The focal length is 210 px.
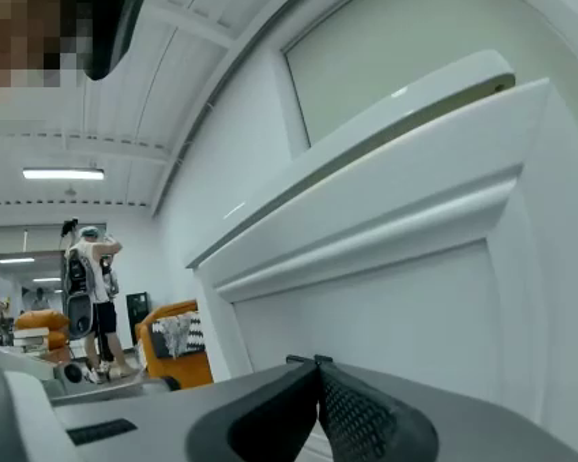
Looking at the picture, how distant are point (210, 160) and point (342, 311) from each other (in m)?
2.22

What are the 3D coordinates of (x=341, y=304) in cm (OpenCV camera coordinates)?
(3.1, 4.4, 11.4)

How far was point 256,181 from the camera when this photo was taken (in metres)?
1.36

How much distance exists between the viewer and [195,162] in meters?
2.40

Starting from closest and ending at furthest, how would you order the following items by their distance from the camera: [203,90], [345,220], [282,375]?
[282,375], [345,220], [203,90]

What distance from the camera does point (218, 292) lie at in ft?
0.50

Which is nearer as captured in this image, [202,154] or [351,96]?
[351,96]

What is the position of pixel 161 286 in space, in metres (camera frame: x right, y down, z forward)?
(-2.460, 0.989, 3.616)

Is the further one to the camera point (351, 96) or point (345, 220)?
point (351, 96)

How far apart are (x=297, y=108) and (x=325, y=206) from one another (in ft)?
5.01

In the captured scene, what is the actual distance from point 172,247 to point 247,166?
221.3cm

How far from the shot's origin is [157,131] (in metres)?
2.53

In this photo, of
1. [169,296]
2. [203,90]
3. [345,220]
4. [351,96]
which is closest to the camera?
[345,220]

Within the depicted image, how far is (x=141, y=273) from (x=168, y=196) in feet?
5.01

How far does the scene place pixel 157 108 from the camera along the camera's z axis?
7.202 feet

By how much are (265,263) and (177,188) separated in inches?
130.21

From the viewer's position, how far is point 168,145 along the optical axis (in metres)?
2.82

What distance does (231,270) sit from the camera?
14.8 cm

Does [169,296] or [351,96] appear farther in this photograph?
[169,296]

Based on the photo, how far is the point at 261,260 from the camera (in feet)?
0.44

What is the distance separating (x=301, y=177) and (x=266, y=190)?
9.5 cm

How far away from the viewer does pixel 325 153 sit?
30.8 cm

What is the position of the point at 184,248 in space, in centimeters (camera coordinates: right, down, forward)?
(-130.1, 19.4, 248.6)
